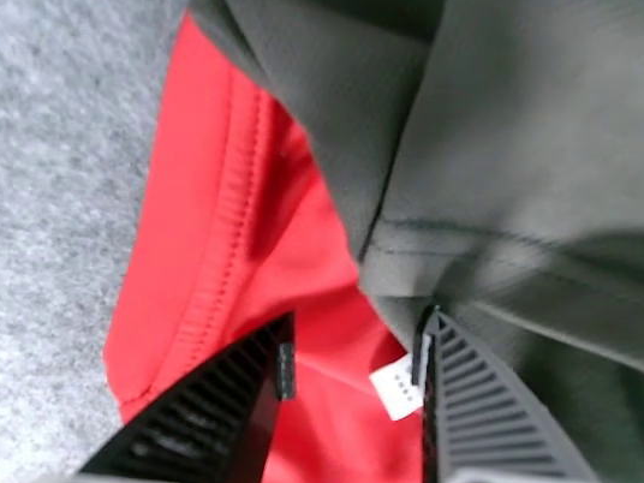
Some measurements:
Could you estimate how far the small white label at (395,389) is from the camera? A rough figure will do. Reply in plain English. -> The camera is 143 millimeters from the small white label at (395,389).
Work out how far the small white label at (395,389) is from the spot at pixel (554,470). A rough figure will do. Reply in plain English. -> Somewhere around 64 millimeters.
Give the depth of the spot at pixel (222,93) relative to the camera. A rough figure will do. Reply in plain English. -> 119 millimeters.
Work out whether the spot at pixel (303,149) or the spot at pixel (554,470) is the more distant one. Reply in plain English. -> The spot at pixel (303,149) is further away.
